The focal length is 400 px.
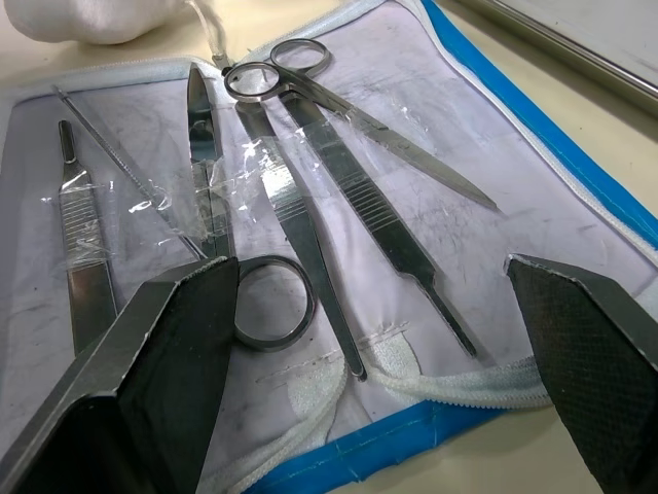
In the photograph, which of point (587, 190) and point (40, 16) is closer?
point (587, 190)

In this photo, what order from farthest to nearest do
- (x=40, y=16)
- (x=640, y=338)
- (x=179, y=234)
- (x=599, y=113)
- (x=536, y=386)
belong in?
(x=40, y=16), (x=599, y=113), (x=179, y=234), (x=536, y=386), (x=640, y=338)

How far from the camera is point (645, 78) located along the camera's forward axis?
0.463ft

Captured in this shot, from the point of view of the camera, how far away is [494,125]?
13.4cm

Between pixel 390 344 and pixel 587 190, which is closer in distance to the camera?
pixel 390 344

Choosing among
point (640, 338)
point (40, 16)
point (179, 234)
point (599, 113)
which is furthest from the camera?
point (40, 16)

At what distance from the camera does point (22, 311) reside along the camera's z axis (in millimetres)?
103

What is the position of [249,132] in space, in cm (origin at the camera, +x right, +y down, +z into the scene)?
(-2.7, -3.8, 14.0)

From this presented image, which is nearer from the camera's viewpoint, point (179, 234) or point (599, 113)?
point (179, 234)

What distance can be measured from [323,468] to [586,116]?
140mm

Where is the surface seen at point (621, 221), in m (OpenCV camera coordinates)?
(0.082, -0.005, 0.109)

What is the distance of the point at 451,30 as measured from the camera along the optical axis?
170 mm

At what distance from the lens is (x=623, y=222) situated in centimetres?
10.8

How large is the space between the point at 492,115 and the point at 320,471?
0.121 m

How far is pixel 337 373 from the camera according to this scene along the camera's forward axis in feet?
0.293

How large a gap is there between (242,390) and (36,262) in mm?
72

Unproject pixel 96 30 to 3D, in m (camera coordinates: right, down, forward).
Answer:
(-0.101, -0.093, 0.175)

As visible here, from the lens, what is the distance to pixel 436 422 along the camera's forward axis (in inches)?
3.22

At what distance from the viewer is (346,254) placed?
4.27 inches

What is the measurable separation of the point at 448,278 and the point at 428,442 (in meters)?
0.039

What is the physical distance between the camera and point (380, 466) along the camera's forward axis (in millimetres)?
78

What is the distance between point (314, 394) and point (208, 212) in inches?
2.43

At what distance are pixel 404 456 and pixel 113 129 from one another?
14.1cm
